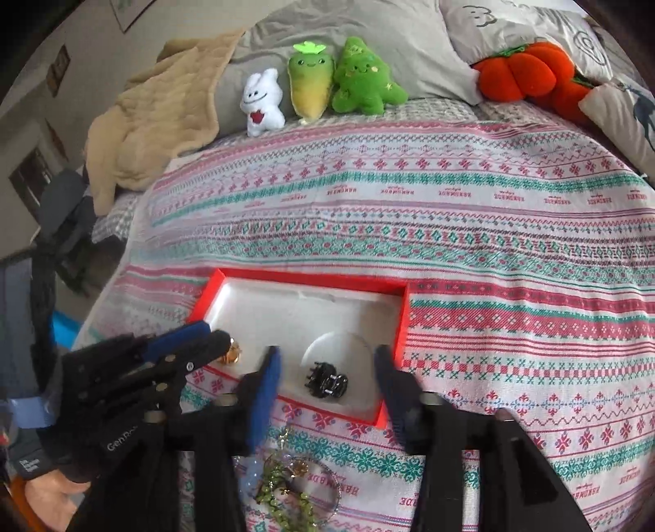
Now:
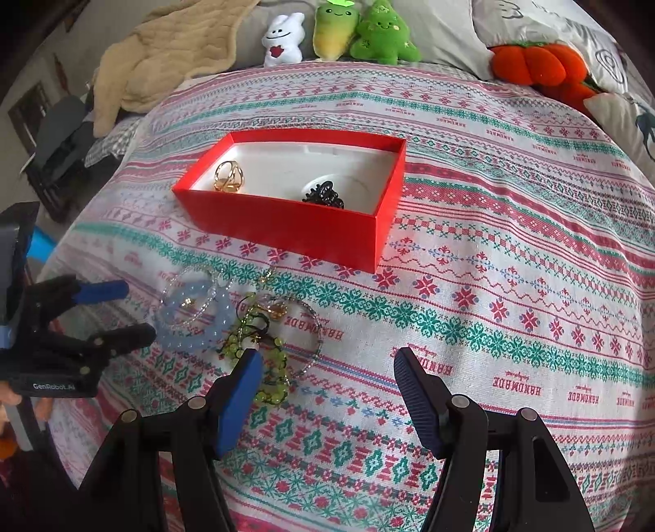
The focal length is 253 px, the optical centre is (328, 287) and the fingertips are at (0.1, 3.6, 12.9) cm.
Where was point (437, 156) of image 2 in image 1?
[445, 260]
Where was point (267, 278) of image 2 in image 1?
[286, 436]
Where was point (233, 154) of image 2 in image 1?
[227, 293]
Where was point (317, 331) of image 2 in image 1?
[336, 487]
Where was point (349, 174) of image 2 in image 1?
[351, 330]
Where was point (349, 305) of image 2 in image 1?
[362, 464]
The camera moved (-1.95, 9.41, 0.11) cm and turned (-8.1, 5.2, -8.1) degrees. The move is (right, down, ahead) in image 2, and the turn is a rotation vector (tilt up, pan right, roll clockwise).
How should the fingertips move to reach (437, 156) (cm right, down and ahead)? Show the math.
Match in image 1: (445, 260)
Lens distortion: too large to triangulate
Estimated depth ≈ 21.6 cm
Right of the camera ≈ 11.1 cm
Down from the camera ≈ -13.5 cm
Offset = (right, down, depth) - fingertips = (11.1, -13.5, 21.6) - (0.1, 3.6, 12.9) = (11.0, -17.1, 8.7) cm
Would closing now pinch that exact spot? no
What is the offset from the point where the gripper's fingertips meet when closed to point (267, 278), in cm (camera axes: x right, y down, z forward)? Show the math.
Match in image 1: (286, 436)
Lens distortion: too large to triangulate
Estimated depth ≈ 18.5 cm
Right of the camera = (x - centre x) · depth / focal length = (267 - 328) · 18.5 / 253 = -4.5 cm
Down from the camera = (y - centre y) · depth / focal length = (278 - 287) · 18.5 / 253 = -0.7 cm
Offset = (right, down, depth) - fingertips = (-4.5, -0.7, 18.5) - (0.1, 3.6, 12.9) = (-4.6, -4.3, 5.6) cm
Would closing now pinch that exact spot? no
